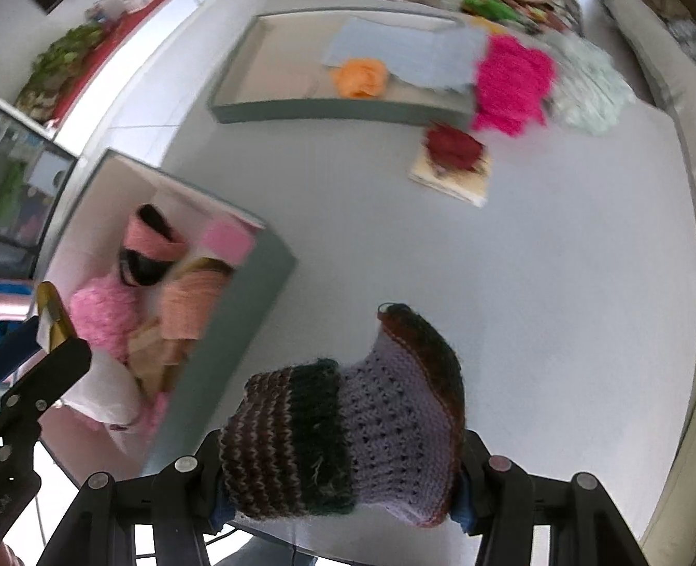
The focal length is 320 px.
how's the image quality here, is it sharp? it's a bit soft and grainy, with the background blurrier than the middle of the frame.
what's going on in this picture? a black two-sided gripper is holding a striped knitted piece above a pale grey table, with open boxes and colorful soft items around it.
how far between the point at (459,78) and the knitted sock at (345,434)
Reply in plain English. distance from the point at (459,78) to the knitted sock at (345,434) is roughly 0.362 metres
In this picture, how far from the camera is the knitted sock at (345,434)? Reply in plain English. The distance from the camera to the knitted sock at (345,434) comes out to 0.076 metres.
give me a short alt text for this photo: robot gripper holding a knitted item over a table
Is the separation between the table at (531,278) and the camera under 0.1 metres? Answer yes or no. No
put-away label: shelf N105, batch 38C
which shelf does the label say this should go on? shelf N105
